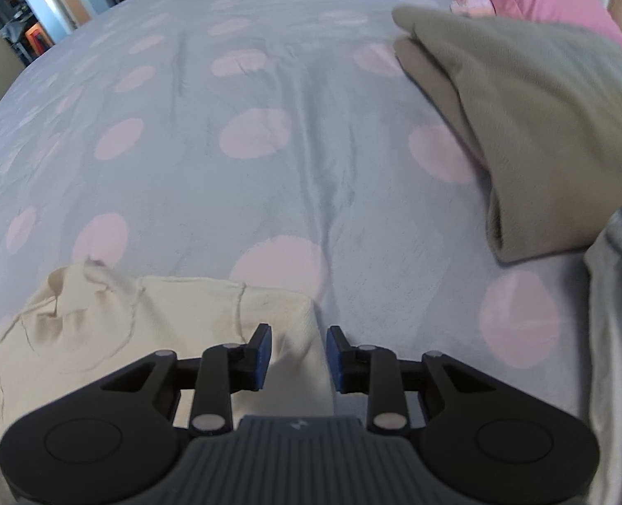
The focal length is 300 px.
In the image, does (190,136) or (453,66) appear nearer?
(453,66)

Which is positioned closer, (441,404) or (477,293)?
(441,404)

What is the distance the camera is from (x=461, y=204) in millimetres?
216

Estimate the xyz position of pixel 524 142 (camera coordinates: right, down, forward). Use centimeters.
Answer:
(15.3, -7.9, 17.1)

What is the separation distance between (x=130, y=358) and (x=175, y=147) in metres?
0.202

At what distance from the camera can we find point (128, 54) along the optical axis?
0.415m

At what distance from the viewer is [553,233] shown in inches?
6.51

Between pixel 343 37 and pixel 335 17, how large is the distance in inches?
3.11

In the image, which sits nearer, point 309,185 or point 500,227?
point 500,227

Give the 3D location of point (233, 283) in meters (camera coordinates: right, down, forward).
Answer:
(-0.051, 0.020, 0.199)

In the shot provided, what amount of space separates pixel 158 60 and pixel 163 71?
0.169 ft

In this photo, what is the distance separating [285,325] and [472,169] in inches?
7.74

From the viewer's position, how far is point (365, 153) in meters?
0.244

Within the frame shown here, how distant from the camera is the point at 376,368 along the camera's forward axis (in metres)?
0.083

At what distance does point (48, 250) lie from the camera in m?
0.243

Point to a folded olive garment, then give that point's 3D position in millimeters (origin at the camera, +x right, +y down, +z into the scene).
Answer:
(524, 118), at (162, -102, 175)

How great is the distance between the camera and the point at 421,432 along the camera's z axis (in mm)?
52

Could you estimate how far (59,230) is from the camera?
251mm
